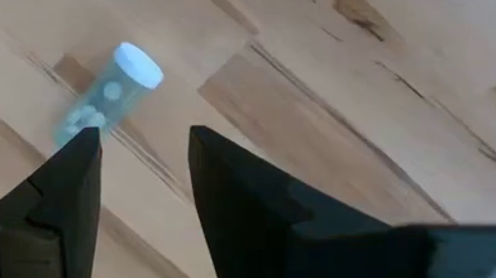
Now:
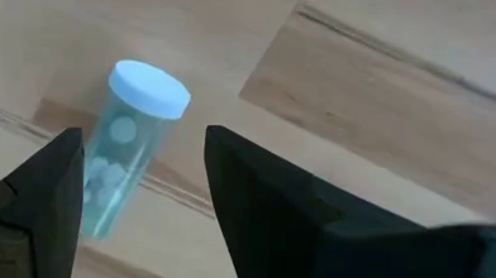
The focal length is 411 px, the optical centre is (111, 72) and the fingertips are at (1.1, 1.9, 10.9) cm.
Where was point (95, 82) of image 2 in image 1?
[102, 52]
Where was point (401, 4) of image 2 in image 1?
[319, 60]
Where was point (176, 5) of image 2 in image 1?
[170, 16]
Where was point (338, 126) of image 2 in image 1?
[260, 134]
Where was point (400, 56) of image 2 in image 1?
[311, 95]
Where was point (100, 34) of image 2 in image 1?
[114, 21]
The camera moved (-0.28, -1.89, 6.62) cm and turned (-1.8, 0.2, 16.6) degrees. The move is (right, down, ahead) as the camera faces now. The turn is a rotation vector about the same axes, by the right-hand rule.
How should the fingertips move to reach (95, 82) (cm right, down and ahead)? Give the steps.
Match in image 1: (102, 52)
Lens distortion: small
Corrected for the turn = (102, 52) rotated by (1.8, -0.2, -16.6) degrees = (93, 43)
Parallax in y = 43 - 82 = -39 px
Pixels from centre = 43 - 72 = -29 px
Depth = (focal length × move down - pixels from centre × move ahead) / parallax = (411 × (-1.89) - (-29) × 6.62) / (-39) = (-776.79 - (-191.98)) / (-39) = -584.81 / (-39) = 15.0 cm
Right of the camera = (x - centre x) × depth / focal length = (95 - 111) × 15.0 / 411 = -0.6 cm
Down from the camera = (y - centre y) × depth / focal length = (82 - 72) × 15.0 / 411 = 0.4 cm
From the fingertips = (right, down, depth) - fingertips = (-0.6, 0.4, 15.0) - (1.1, 1.9, 10.9) = (-1.7, -1.5, 4.1) cm
Between the fingers? no
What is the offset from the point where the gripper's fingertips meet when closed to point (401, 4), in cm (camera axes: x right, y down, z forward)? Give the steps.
Match in image 1: (319, 60)
Lens distortion: small
Corrected for the turn = (319, 60) rotated by (1.8, -0.2, -16.6) degrees = (304, -12)
Parallax in x = 304 - 401 = -97 px
Pixels from centre = 304 - 111 = 193 px
Depth = (focal length × move right - pixels from centre × move ahead) / parallax = (411 × (-0.28) - 193 × 6.62) / (-97) = (-115.08 - 1277.66) / (-97) = -1392.74 / (-97) = 14.4 cm
Right of the camera = (x - centre x) × depth / focal length = (401 - 111) × 14.4 / 411 = 10.2 cm
Down from the camera = (y - centre y) × depth / focal length = (4 - 72) × 14.4 / 411 = -2.4 cm
From the fingertips = (right, down, depth) - fingertips = (10.2, -2.4, 14.4) - (1.1, 1.9, 10.9) = (9.1, -4.3, 3.5) cm
Between the fingers? no
